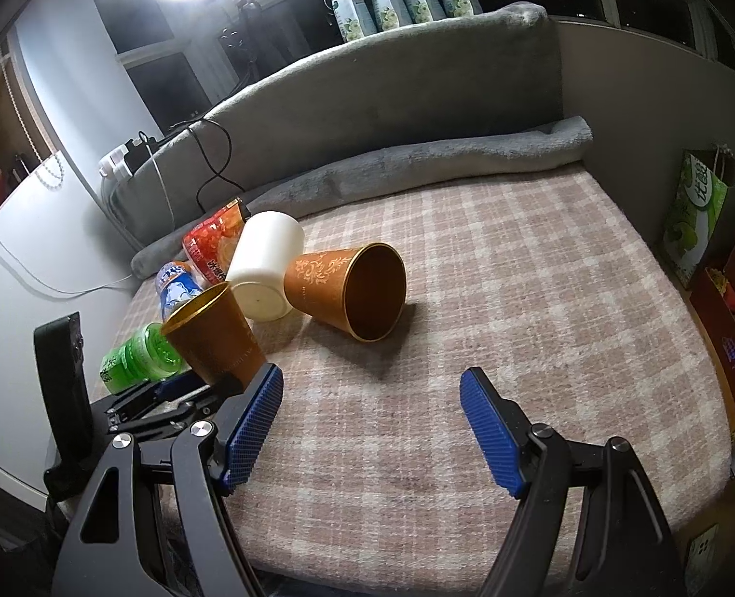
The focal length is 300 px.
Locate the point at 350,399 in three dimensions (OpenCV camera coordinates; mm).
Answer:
(-12, 72, 204)

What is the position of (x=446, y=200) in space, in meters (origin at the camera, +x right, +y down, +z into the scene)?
(0.088, -0.109, 0.313)

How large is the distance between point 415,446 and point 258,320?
0.193 metres

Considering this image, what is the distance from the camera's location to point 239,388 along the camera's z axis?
7.80 inches

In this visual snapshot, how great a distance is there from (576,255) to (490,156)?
0.497 feet

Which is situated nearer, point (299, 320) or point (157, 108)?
point (299, 320)

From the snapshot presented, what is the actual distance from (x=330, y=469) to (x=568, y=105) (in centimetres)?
47.4

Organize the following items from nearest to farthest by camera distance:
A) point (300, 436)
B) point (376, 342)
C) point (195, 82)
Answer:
1. point (300, 436)
2. point (376, 342)
3. point (195, 82)

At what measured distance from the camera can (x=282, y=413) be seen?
0.215m

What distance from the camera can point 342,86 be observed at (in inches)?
11.59

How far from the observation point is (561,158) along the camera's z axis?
261 millimetres

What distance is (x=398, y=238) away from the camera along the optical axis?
0.984 ft

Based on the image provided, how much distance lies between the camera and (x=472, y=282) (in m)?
0.233

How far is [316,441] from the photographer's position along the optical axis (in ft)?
0.626

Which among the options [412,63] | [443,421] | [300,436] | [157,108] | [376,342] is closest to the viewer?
[443,421]

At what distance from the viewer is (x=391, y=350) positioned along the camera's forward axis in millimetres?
219

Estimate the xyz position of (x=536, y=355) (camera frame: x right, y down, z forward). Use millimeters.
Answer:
(113, 38, 174)

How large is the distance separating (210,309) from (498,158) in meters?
0.319

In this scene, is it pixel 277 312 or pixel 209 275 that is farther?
pixel 209 275

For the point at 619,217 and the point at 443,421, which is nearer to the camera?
the point at 443,421

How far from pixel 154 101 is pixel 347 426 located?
1.056 m

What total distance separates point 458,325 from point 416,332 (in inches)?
1.27

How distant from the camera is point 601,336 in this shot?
159mm
